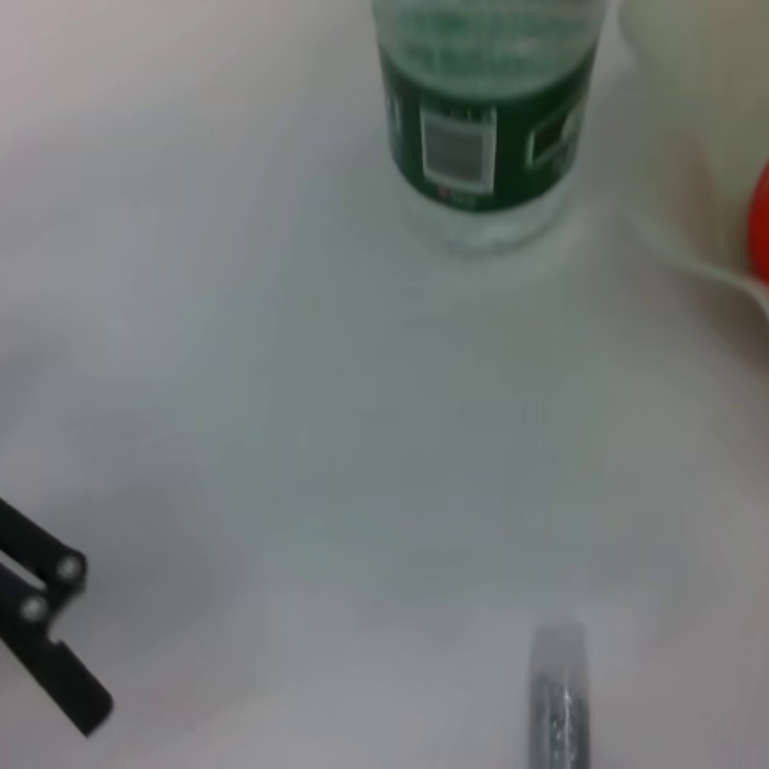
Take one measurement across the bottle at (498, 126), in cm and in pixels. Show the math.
Actual span ≈ 5.5 cm
Edges: (388, 126), (582, 126)
Apparent span = 582 - 388 = 194 px
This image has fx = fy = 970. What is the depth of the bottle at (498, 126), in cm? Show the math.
Distance = focal length * actual span / apparent span = 970 * 5.5 / 194 = 27.5 cm
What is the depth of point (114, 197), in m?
0.343
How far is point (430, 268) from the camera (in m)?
0.326
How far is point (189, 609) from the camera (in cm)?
28.4
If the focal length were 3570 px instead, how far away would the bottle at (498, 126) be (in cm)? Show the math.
Distance = focal length * actual span / apparent span = 3570 * 5.5 / 194 = 101.2 cm
